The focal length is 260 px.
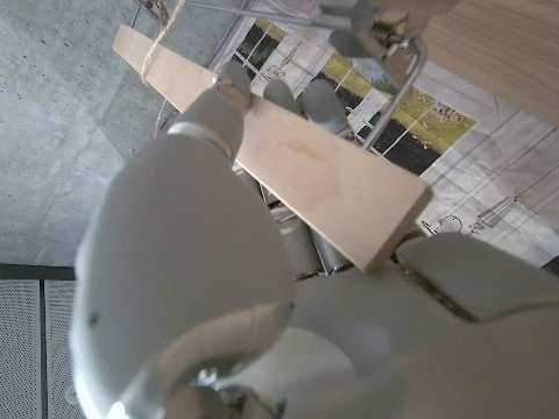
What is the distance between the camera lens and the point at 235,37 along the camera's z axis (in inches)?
34.81

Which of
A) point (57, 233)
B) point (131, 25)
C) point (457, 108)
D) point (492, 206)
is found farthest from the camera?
point (57, 233)

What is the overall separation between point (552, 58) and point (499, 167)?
0.139 m

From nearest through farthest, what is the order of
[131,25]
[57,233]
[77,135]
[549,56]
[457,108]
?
[549,56], [457,108], [131,25], [77,135], [57,233]

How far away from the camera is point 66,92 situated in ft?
2.703

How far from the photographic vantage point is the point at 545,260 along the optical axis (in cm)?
38.1

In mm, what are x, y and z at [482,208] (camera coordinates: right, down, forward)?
(304, 0, 426)

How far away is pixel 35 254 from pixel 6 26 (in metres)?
0.927

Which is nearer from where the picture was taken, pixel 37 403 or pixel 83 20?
pixel 83 20

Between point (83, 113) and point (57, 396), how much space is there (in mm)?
1023

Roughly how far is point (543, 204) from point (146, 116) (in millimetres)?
1139

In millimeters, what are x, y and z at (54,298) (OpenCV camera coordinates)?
(-1100, 399, 1145)

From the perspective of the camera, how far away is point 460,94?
0.484m

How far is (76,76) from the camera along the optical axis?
812 millimetres

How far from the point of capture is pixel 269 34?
789 millimetres

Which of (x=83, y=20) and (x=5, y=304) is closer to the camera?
(x=83, y=20)

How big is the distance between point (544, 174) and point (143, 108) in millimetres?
1121

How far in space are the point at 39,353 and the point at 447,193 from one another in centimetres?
150.2

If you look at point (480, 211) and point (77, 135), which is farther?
point (77, 135)

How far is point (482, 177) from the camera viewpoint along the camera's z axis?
0.437 meters

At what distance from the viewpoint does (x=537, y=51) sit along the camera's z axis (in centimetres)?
34.5

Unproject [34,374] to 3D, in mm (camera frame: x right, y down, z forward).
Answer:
(-982, 606, 926)

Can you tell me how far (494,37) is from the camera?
14.77 inches
